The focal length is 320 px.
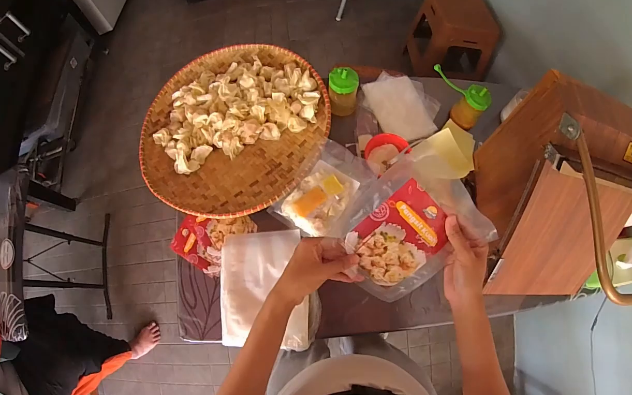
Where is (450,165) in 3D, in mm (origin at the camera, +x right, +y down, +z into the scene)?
(293, -78, 659)

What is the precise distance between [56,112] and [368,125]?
1.71 meters

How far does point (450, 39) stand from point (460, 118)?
0.73m

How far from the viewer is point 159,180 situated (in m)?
0.67

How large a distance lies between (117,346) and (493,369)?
1.37 m

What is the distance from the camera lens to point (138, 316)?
128.4 centimetres

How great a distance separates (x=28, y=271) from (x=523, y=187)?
2.22 metres

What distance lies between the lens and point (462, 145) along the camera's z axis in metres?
0.68

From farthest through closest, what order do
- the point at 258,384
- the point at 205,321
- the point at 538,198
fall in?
1. the point at 205,321
2. the point at 538,198
3. the point at 258,384

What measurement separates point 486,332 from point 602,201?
41.2cm

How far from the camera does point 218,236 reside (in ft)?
2.13

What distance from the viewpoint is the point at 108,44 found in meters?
1.77

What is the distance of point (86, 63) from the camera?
5.183 ft

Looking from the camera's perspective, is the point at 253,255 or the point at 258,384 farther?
the point at 253,255

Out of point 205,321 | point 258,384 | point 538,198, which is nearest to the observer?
point 258,384

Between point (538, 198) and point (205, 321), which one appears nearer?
point (538, 198)

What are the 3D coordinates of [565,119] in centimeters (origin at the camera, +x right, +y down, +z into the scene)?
(34.7, -12.8, 34.0)

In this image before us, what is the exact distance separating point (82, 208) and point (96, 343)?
2.599 feet

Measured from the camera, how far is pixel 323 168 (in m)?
0.61

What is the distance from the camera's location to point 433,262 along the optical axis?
0.39m

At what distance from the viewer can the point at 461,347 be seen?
1.108 feet

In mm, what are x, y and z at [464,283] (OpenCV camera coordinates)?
(180, 99, 345)
